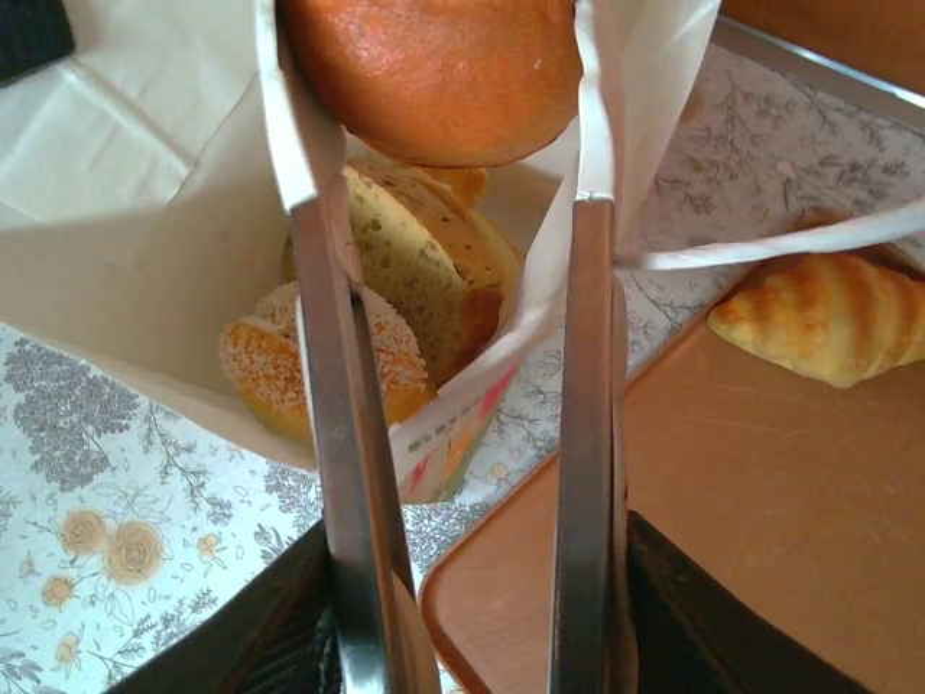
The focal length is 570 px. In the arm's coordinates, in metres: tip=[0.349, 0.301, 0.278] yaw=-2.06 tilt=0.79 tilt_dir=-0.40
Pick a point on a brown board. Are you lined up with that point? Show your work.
Brown board: at (782, 477)
Where the gripper would land if lowered straight down: (514, 538)
Gap right in the picture: about 0.161 m
Gap up in the picture: about 0.031 m
Picture right, in the arm's axes = (cos(yaw), sin(yaw)) = (cos(-2.06), sin(-2.06)) = (-0.470, -0.883)
Picture up, in the arm's axes = (-sin(yaw), cos(yaw)) = (0.883, -0.470)
Move = gap right * picture right + gap up * picture up = 0.161 * (-0.470, -0.883) + 0.031 * (0.883, -0.470) = (-0.048, -0.157) m
New position = tip + move = (0.349, 0.301) + (-0.048, -0.157) = (0.301, 0.144) m
Distance to move = sqrt((-0.048)^2 + (-0.157)^2) = 0.164 m
Lined up (within 0.02 m)? 0.164 >= 0.02, so no
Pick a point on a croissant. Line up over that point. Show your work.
Croissant: at (836, 318)
Where the gripper would land if lowered straight down: (514, 538)
Gap right in the picture: about 0.185 m
Gap up in the picture: about 0.113 m
Picture right, in the arm's axes = (cos(yaw), sin(yaw)) = (cos(-2.06), sin(-2.06)) = (-0.470, -0.883)
Picture up, in the arm's axes = (-sin(yaw), cos(yaw)) = (0.883, -0.470)
Move = gap right * picture right + gap up * picture up = 0.185 * (-0.470, -0.883) + 0.113 * (0.883, -0.470) = (0.013, -0.216) m
New position = tip + move = (0.349, 0.301) + (0.013, -0.216) = (0.362, 0.085) m
Distance to move = sqrt(0.013^2 + (-0.216)^2) = 0.216 m
Lined up before the move (within 0.02 m)? 0.216 >= 0.02, so no
